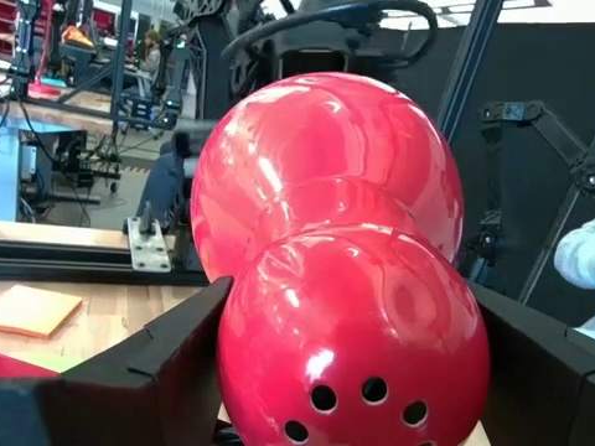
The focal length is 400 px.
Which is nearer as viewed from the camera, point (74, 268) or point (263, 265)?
point (263, 265)

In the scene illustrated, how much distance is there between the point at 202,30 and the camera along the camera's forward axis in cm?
51.8

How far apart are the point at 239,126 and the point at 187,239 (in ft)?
1.564

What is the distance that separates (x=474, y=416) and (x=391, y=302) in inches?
1.04

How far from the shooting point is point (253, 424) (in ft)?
0.227

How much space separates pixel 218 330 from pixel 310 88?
0.071 metres

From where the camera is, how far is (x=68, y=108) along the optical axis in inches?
64.46

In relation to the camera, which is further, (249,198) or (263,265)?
(249,198)

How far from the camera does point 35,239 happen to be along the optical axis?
22.98 inches

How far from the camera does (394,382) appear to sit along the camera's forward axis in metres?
0.063

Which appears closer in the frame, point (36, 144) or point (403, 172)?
point (403, 172)

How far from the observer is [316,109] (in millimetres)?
109

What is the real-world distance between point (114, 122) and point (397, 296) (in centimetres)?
184.0

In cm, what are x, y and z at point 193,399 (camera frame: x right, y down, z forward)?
(-1.9, 3.2, 7.4)

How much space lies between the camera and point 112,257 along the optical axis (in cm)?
57.6

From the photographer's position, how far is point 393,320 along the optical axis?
65 mm

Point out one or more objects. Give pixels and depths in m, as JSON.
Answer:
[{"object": "shade", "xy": [345, 335], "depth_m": 0.064}]

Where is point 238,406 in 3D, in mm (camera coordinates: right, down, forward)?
(-10, 33, 71)
